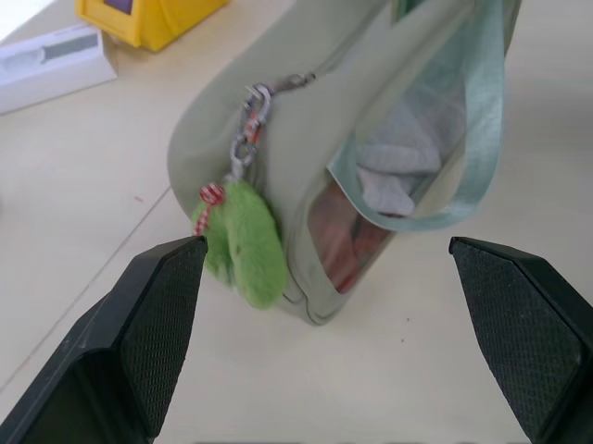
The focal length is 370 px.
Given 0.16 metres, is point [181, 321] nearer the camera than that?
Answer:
Yes
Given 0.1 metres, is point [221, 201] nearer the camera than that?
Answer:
No
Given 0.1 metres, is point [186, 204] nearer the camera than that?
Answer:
No
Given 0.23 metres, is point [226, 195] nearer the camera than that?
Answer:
Yes
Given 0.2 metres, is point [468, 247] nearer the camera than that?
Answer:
Yes
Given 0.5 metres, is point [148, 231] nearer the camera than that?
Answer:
Yes
